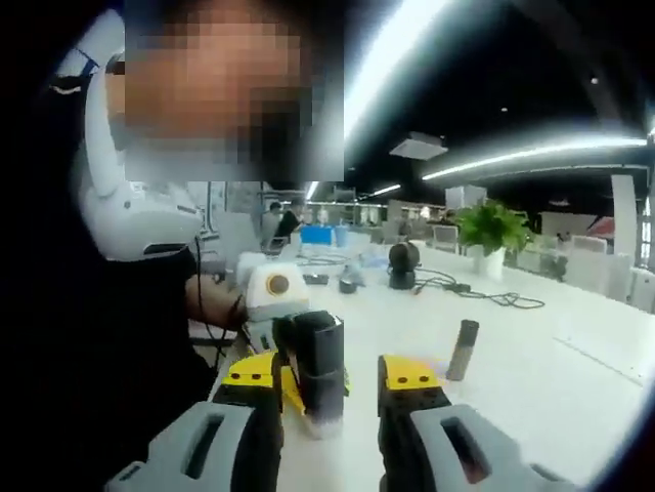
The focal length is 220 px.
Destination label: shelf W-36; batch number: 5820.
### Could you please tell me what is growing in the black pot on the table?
The pot is actually white, and it holds a leafy green plant.

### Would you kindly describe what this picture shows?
A gripper with yellow-marked jaws reaches over a white table in a bright open office, with a person in dark clothing at the left whose face is blurred out.

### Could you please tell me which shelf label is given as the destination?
The destination shelf label is W-36.

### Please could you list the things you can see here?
Gripper jaws, white table, potted plant, cables, chairs, ceiling lights, people

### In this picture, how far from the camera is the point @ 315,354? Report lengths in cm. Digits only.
12.4

